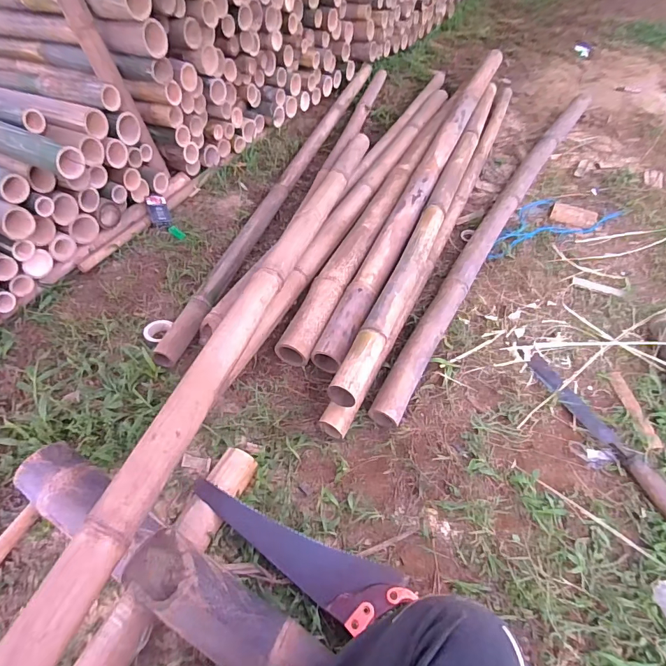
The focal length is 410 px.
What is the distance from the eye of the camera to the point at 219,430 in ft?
2.76

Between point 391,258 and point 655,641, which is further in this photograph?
point 391,258

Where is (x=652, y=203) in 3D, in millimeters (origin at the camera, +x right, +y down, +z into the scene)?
(1094, -438, 1449)

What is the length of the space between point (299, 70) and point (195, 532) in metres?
1.83

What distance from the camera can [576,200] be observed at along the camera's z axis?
1.47 m

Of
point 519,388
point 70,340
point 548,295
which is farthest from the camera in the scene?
point 548,295

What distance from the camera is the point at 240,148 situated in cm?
162.0

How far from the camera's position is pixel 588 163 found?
1.65m

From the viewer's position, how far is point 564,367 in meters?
0.98

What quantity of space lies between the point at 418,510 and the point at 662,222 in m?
1.30

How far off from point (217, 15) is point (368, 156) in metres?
0.63

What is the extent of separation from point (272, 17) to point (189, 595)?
70.54 inches

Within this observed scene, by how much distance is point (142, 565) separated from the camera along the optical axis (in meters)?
0.62

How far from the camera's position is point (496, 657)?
1.291 feet

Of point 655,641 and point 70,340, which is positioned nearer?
point 655,641

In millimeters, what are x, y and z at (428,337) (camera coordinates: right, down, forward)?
(223, 16, 960)

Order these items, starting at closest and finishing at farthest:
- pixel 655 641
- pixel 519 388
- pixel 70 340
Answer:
pixel 655 641
pixel 519 388
pixel 70 340

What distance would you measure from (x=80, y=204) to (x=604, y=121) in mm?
2102

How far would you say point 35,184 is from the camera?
104.1 centimetres

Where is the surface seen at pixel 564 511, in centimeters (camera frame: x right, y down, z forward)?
(44.0, 34.3, 75.5)

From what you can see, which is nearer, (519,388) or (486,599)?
(486,599)

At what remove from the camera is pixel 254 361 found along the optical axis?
1.00 m

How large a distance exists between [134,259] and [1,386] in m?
0.51
